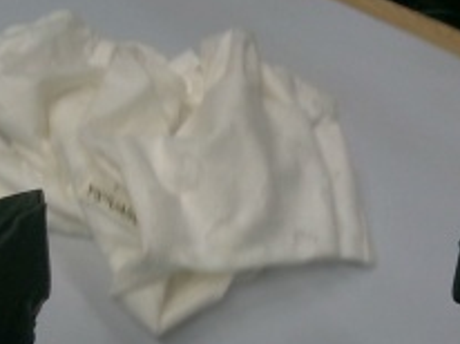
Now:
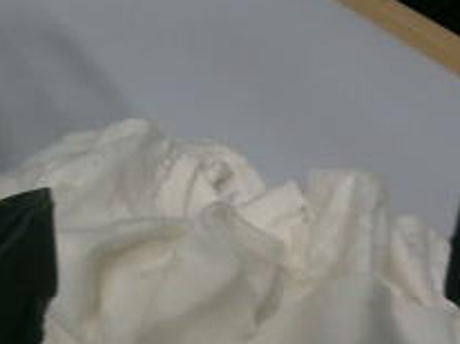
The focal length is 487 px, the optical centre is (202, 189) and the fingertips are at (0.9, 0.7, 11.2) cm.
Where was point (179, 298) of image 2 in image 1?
[108, 104]
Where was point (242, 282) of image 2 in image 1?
[154, 94]
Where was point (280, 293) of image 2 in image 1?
[185, 119]
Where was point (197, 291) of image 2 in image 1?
[121, 97]
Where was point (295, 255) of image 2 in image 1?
[195, 96]
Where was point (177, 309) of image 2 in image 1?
[107, 109]
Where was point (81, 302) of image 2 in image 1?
[35, 121]
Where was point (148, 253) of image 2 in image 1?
[83, 93]
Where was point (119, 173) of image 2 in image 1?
[53, 43]
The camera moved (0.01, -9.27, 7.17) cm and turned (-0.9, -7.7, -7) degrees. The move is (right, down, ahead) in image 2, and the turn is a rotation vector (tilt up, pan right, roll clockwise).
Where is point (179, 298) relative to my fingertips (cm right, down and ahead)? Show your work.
Same point in image 1: (108, 104)
Lens distortion: small
Corrected for the turn = (108, 104) rotated by (0.9, 7.7, 7) degrees = (186, 91)
Shift in y = 91 - 298 = -207 px
Pixels from centre = 91 - 189 = -98 px
Depth = (focal length * move down - pixels from centre * move ahead) / shift = (487 * (-9.27) - (-98) * 7.17) / (-207) = (-4514.49 - (-702.66)) / (-207) = -3811.83 / (-207) = 18.4 cm
Right of the camera = (x - centre x) * depth / focal length = (179 - 202) * 18.4 / 487 = -0.9 cm
Down from the camera = (y - centre y) * depth / focal length = (298 - 189) * 18.4 / 487 = 4.1 cm
Offset = (right, down, depth) - fingertips = (-0.9, 4.1, 18.4) - (0.9, 0.7, 11.2) = (-1.8, 3.4, 7.2) cm
If I closed now, would that point be between the fingertips? no
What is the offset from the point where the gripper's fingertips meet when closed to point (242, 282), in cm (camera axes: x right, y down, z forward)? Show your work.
Same point in image 1: (154, 94)
Lens distortion: small
Corrected for the turn = (154, 94) rotated by (0.9, 7.7, 7) degrees = (232, 85)
Shift in y = 85 - 282 = -197 px
Pixels from centre = 85 - 189 = -104 px
Depth = (focal length * move down - pixels from centre * move ahead) / shift = (487 * (-9.27) - (-104) * 7.17) / (-197) = (-4514.49 - (-745.68)) / (-197) = -3768.81 / (-197) = 19.1 cm
Right of the camera = (x - centre x) * depth / focal length = (242 - 202) * 19.1 / 487 = 1.6 cm
Down from the camera = (y - centre y) * depth / focal length = (282 - 189) * 19.1 / 487 = 3.6 cm
Offset = (right, down, depth) - fingertips = (1.6, 3.6, 19.1) - (0.9, 0.7, 11.2) = (0.7, 2.9, 7.9) cm
If I closed now, would that point be between the fingertips? no
